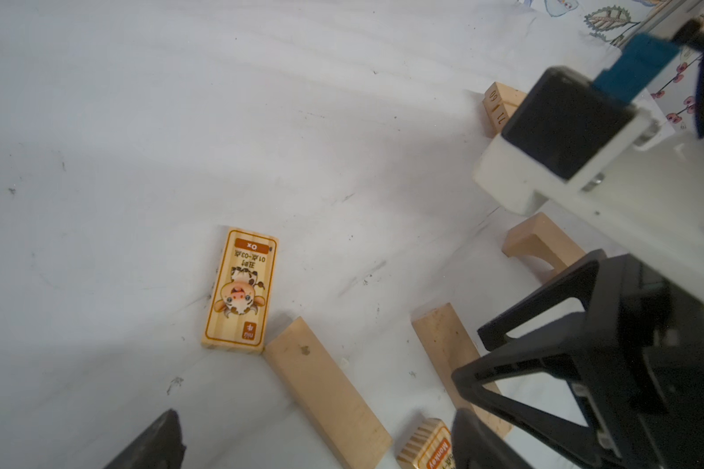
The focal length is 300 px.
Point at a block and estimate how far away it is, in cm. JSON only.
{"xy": [344, 421], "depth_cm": 14.6}
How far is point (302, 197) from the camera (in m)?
0.206
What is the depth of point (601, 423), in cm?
11.0
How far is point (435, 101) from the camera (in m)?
0.306
